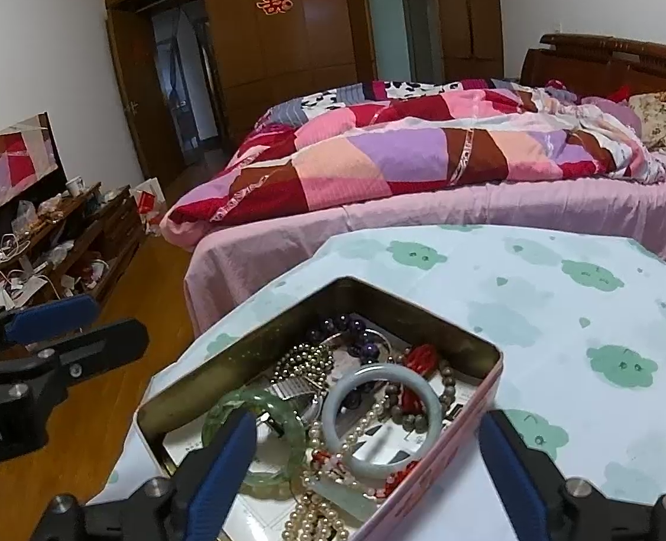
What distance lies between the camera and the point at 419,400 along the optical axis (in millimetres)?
212

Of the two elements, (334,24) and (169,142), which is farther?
(169,142)

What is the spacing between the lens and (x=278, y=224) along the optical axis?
0.851m

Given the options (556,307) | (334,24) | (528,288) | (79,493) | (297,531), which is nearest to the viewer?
(297,531)

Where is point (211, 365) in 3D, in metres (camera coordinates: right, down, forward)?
(-0.081, 0.060, 0.223)

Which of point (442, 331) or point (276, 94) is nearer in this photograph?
point (442, 331)

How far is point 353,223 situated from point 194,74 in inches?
177.05

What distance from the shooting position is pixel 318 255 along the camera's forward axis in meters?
0.436

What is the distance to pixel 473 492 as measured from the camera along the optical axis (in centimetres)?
16.6

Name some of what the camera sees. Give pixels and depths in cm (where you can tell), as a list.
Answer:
- white bangle (387, 384)
- green bangle (280, 420)
- tin (416, 485): 15.1 cm
- cream pearl strand (316, 532)

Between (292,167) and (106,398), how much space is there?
3.440 feet

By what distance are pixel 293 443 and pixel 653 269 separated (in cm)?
39.8

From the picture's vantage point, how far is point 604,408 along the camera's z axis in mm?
185

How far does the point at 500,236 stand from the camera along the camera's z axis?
37.6cm

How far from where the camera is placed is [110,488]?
18.3cm

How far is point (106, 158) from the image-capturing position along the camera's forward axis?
233.7 centimetres

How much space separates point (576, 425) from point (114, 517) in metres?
0.250

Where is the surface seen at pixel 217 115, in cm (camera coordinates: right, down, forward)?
(-151.9, -206.1, 430.4)
